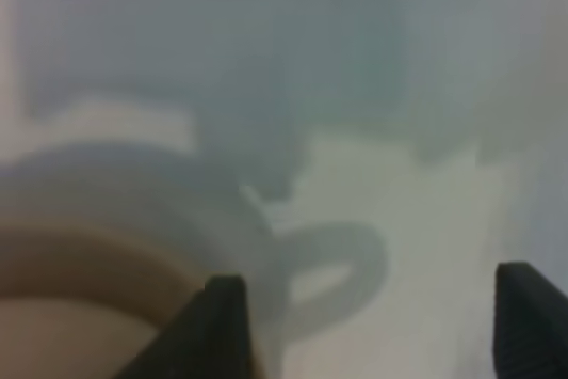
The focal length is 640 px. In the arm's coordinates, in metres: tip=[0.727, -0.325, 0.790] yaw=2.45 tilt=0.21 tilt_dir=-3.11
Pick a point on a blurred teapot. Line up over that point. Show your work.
Blurred teapot: at (76, 305)
Spot straight below the gripper: (329, 217)
Gap right in the picture ≈ -0.062 m
Gap up in the picture ≈ -0.019 m
Picture right, in the arm's axes = (cos(yaw), sin(yaw)) = (cos(2.45), sin(2.45)) = (-0.770, 0.638)
Picture up, in the arm's axes = (-sin(yaw), cos(yaw)) = (-0.638, -0.770)
Move = gap right · picture right + gap up · picture up = -0.062 · (-0.770, 0.638) + (-0.019) · (-0.638, -0.770) = (0.060, -0.025) m
New position = tip + move = (0.727, -0.325) + (0.060, -0.025) = (0.787, -0.350) m
Length of the move = √(0.060² + (-0.025)²) = 0.065 m
Lined up already (within 0.02 m)? 0.065 ≥ 0.02, so no
